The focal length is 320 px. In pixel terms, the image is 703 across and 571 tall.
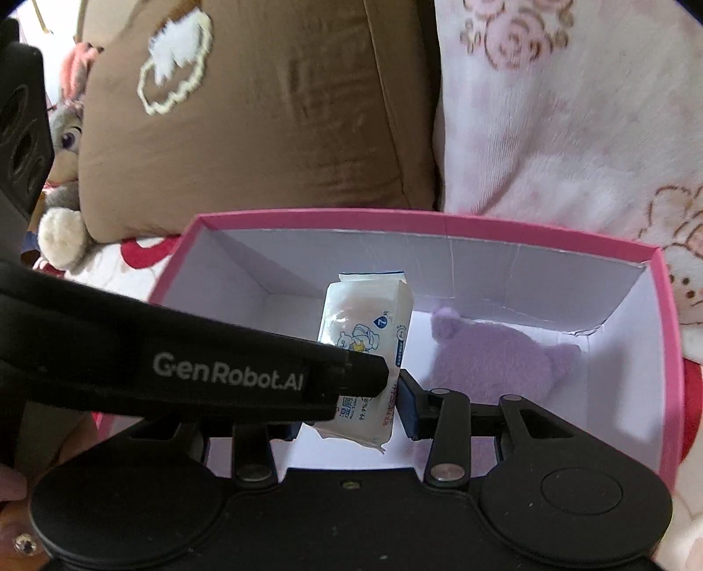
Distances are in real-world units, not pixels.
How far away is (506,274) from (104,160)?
495 mm

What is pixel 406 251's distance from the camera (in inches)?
6.96

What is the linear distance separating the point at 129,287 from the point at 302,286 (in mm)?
294

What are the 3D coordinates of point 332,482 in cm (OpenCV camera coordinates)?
(-0.3, 3.3, 5.5)

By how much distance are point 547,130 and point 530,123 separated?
0.033 feet

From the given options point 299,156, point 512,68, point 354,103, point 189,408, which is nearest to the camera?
point 189,408

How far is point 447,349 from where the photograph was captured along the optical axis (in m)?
0.199

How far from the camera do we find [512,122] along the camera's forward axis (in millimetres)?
141

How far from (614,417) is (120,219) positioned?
58.0cm

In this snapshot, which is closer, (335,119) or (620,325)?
(620,325)

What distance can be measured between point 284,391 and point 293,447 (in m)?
0.169

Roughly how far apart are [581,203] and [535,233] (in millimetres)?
59

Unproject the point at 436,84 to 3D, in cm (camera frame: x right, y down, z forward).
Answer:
(6.1, -15.5, 18.7)

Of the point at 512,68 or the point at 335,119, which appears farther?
the point at 335,119

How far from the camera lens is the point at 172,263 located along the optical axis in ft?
0.638

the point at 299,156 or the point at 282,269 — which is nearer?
the point at 299,156

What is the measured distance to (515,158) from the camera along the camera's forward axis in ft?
0.516

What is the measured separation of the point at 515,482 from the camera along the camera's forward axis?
1.89 inches

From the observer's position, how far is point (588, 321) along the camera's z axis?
6.65 inches

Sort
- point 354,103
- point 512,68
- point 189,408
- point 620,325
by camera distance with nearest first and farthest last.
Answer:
1. point 189,408
2. point 512,68
3. point 620,325
4. point 354,103

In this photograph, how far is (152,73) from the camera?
21.1 cm

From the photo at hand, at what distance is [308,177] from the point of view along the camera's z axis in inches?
8.61

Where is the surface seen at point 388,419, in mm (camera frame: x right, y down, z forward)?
(16, 49, 133)
